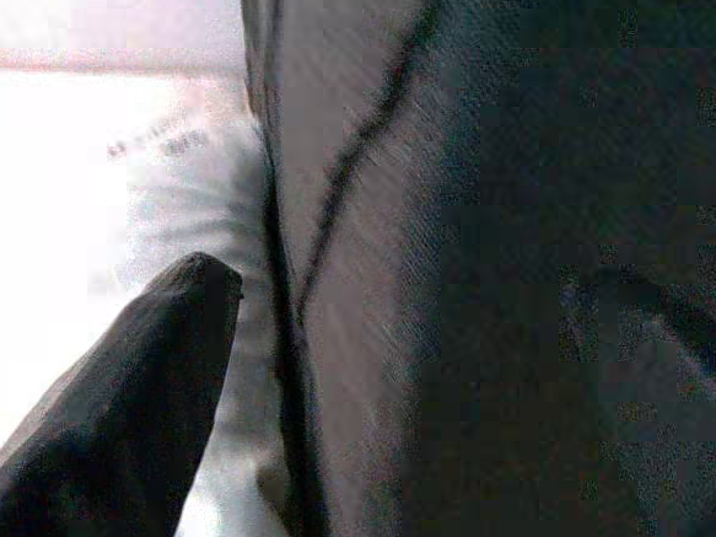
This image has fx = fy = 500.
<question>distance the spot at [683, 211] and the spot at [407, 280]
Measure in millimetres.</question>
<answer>55</answer>
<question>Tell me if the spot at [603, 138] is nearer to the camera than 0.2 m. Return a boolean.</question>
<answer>True</answer>
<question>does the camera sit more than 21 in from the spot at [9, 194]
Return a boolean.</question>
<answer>False</answer>
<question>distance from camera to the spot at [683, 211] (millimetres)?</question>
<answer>96</answer>
